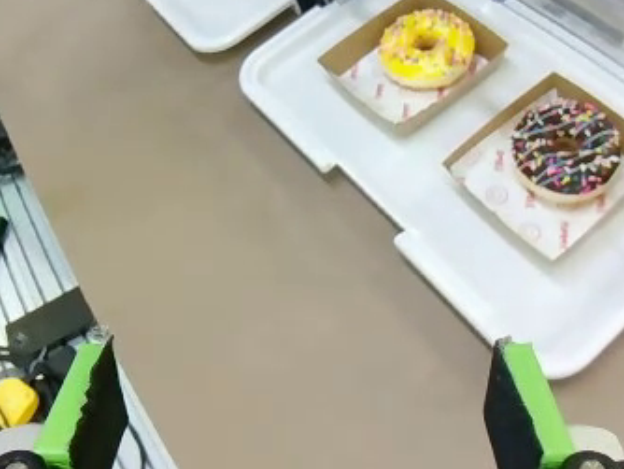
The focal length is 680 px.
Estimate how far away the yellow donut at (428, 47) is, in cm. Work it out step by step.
Real size ≈ 9.1 cm
Opposite edges: (380, 49), (473, 49)
Apparent size = 473 - 380 = 93 px
Distance from the camera = focal length * real size / apparent size = 680 * 9.1 / 93 = 66.5 cm
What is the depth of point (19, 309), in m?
0.842
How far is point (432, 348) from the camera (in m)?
0.504
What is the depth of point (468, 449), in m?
0.452
